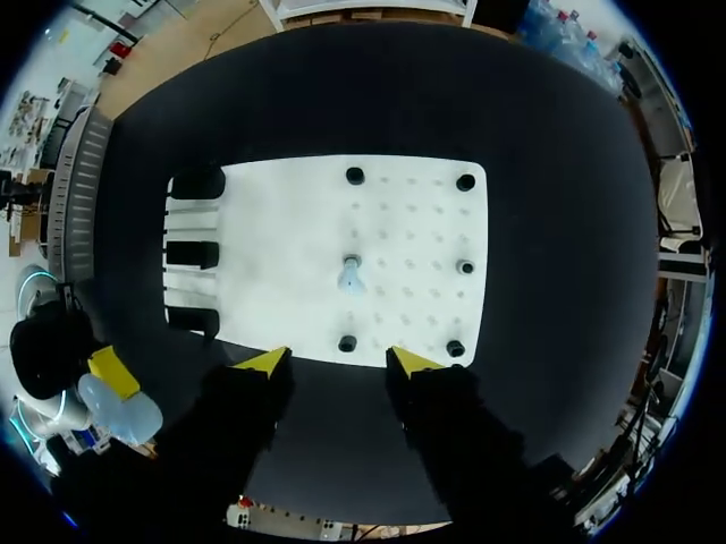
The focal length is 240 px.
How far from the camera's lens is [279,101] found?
0.175 metres

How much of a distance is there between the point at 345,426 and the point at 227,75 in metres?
0.390

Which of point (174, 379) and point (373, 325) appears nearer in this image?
point (373, 325)

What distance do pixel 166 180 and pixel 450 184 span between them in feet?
0.931

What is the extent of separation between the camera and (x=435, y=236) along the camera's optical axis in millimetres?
159

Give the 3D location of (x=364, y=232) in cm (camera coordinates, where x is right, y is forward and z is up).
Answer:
(1.1, 16.6, 2.2)

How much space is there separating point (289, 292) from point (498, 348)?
6.85 inches

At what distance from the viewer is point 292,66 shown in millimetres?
172

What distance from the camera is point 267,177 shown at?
17.5cm

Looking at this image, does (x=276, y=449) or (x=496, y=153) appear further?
(x=276, y=449)

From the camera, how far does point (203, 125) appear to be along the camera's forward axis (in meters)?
0.189

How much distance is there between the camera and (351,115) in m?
0.166

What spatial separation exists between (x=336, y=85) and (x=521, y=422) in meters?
0.371

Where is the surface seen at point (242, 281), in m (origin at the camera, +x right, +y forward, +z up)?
(-0.087, 0.183, -0.014)

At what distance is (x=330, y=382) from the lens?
0.600ft

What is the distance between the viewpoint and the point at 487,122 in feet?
0.488

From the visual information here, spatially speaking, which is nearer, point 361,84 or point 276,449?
point 361,84

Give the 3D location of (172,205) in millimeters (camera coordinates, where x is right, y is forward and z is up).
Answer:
(-179, 192, 60)

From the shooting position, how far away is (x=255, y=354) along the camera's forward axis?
0.192 meters

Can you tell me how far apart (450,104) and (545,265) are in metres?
0.154

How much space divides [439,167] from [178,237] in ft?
0.786
